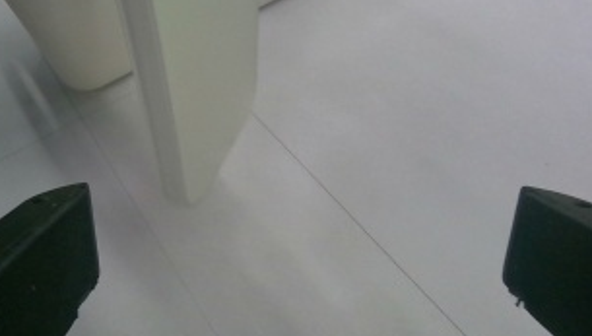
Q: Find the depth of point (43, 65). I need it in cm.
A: 29.9 centimetres
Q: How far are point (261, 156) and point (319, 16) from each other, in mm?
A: 134 millimetres
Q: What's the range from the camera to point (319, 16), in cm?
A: 32.4 centimetres
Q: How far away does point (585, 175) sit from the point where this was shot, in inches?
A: 9.6 inches
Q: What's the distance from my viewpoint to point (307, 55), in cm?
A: 30.1 centimetres
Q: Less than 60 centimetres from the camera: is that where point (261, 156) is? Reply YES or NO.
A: YES
